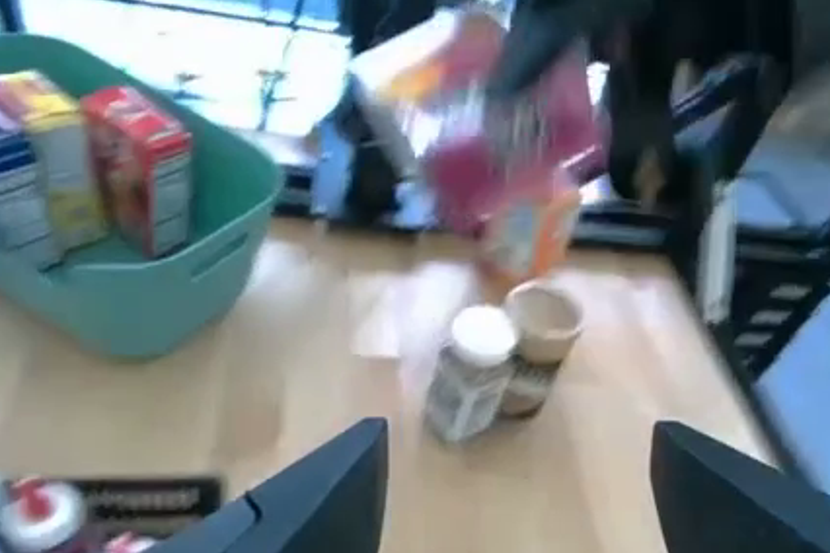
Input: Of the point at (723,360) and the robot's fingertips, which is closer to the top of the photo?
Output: the point at (723,360)
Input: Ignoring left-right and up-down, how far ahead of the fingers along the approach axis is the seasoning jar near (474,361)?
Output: 30.4 centimeters
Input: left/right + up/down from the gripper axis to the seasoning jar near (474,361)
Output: 0.1 centimeters to the left, 10.7 centimeters down
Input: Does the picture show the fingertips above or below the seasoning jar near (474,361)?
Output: below
